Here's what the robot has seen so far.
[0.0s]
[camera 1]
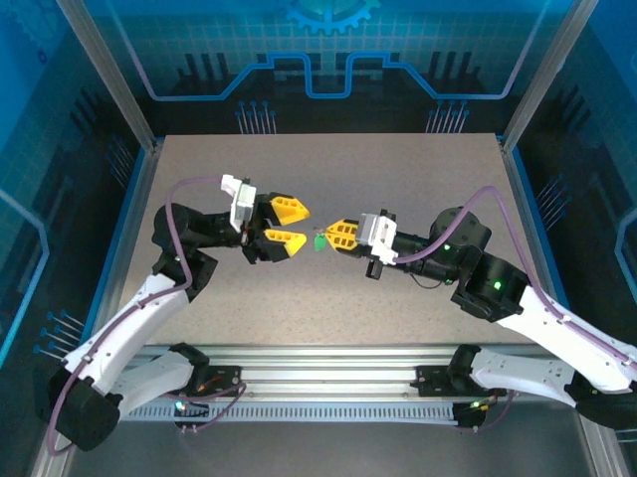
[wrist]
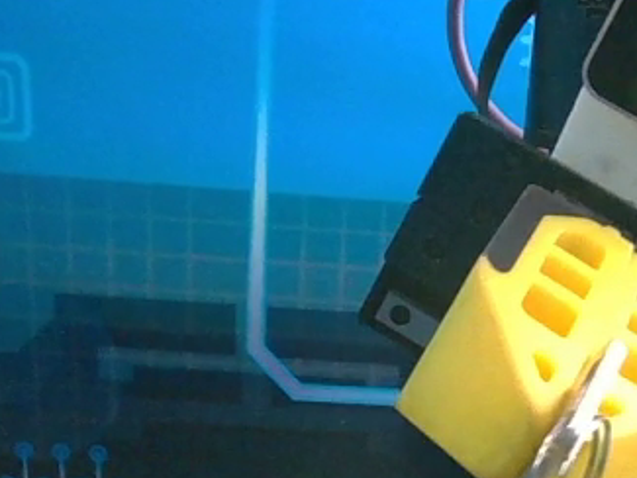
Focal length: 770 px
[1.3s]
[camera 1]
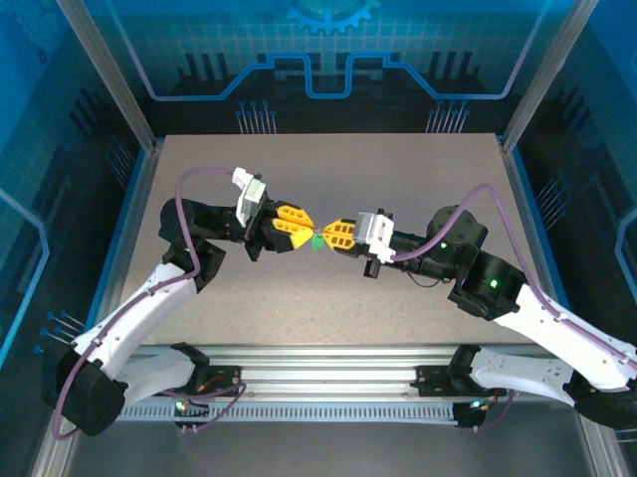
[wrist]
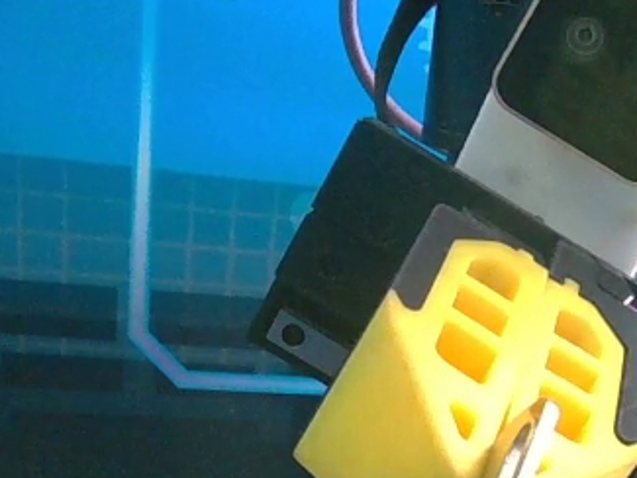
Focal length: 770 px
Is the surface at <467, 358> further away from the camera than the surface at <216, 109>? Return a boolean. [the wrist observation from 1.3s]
false
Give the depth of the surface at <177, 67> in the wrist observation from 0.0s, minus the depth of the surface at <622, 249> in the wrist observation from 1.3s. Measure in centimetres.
55.0 centimeters
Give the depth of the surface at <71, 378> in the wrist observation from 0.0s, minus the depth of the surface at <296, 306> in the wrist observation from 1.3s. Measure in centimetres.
59.3 centimeters
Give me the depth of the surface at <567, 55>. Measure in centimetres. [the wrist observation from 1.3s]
15.0 centimeters
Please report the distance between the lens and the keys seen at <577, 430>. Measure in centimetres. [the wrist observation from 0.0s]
10.7 centimeters
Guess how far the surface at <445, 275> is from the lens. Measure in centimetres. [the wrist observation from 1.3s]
13.3 centimeters
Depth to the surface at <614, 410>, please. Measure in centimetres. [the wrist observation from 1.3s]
12.3 centimeters
